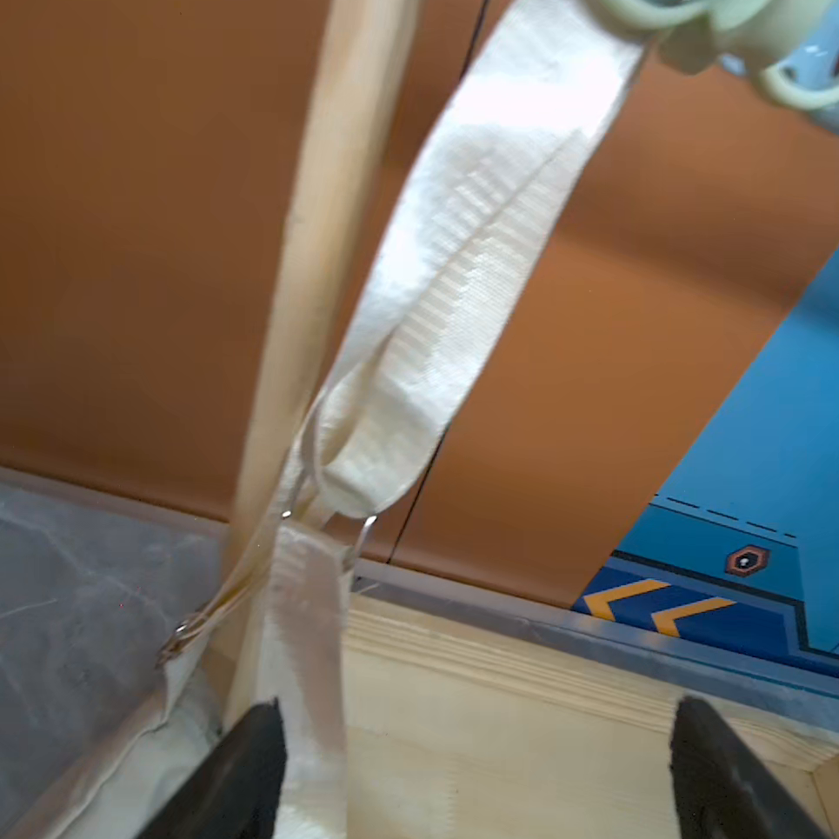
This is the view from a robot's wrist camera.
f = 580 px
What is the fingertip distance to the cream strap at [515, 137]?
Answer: 127 millimeters
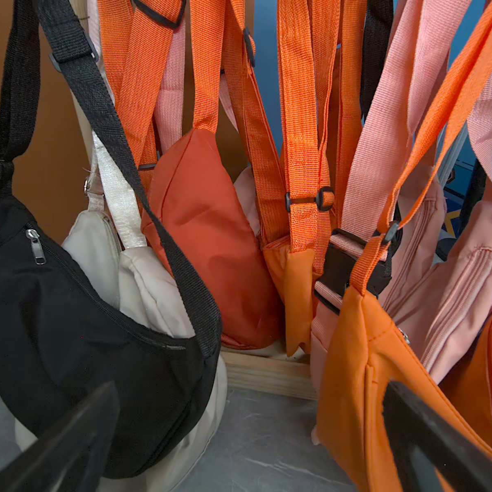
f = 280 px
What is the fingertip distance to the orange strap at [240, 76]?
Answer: 278 millimeters
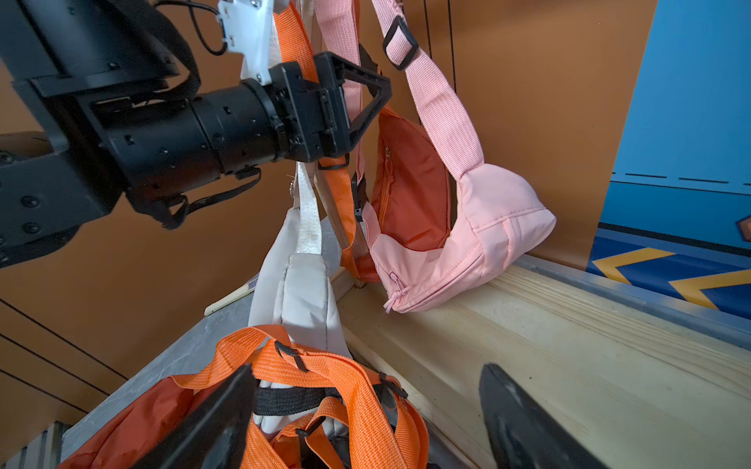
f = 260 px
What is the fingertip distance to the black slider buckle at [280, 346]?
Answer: 185 millimeters
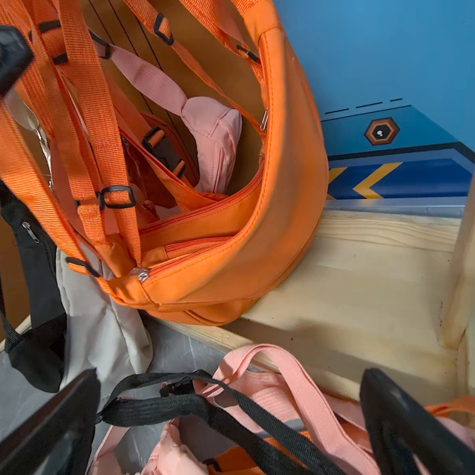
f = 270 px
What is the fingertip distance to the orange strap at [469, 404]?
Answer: 238 millimeters
